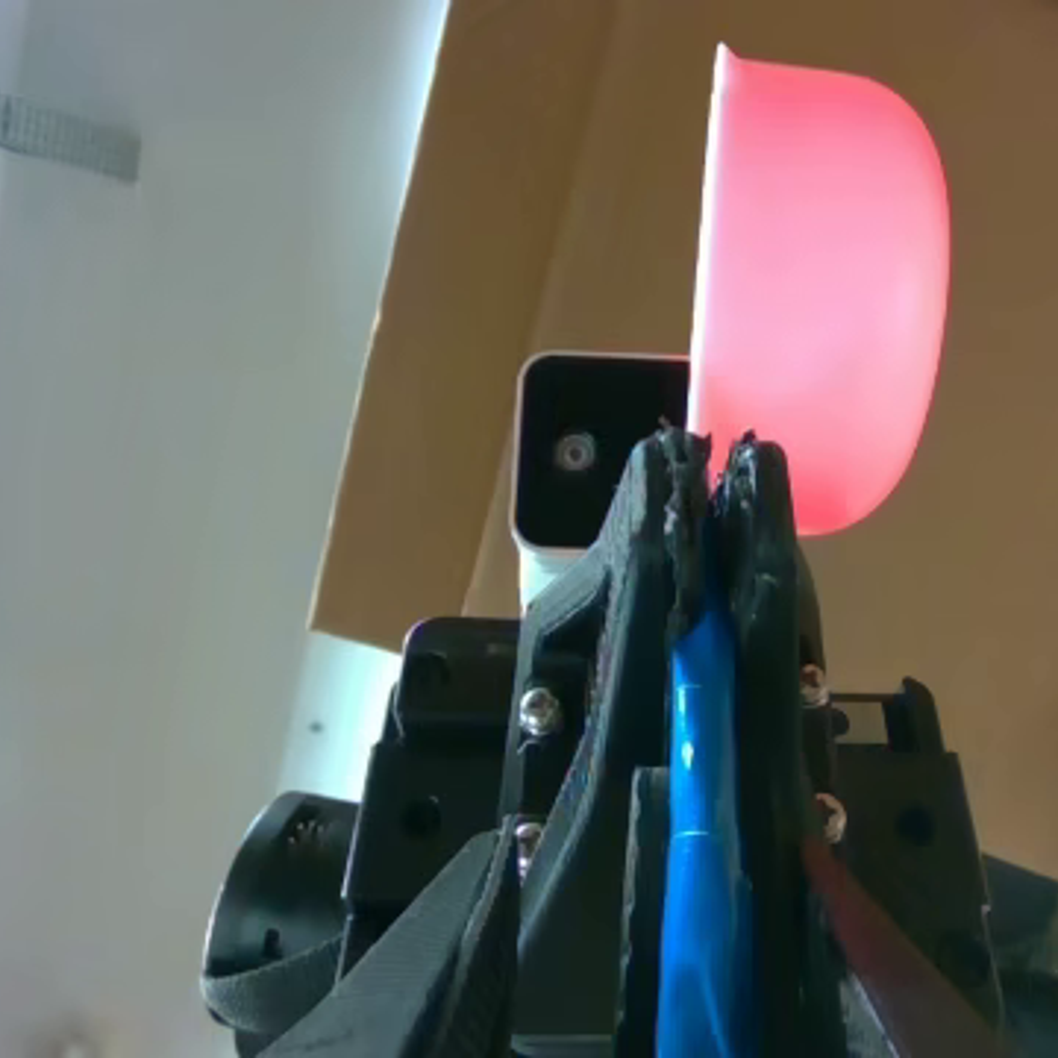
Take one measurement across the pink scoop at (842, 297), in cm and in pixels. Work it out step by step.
Real span ≈ 3.4 cm
Opposite edges: (698, 285), (943, 307)
Apparent span = √((943 − 698)² + (307 − 285)²) = 246 px
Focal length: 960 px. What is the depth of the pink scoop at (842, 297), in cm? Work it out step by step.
Depth = focal length × real span ÷ apparent span = 960 × 3.4 ÷ 246 = 13.3 cm
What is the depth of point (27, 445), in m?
2.156
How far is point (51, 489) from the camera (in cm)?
217.7
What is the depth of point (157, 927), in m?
2.420
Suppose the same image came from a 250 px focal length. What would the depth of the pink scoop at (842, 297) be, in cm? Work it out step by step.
Depth = focal length × real span ÷ apparent span = 250 × 3.4 ÷ 246 = 3.5 cm
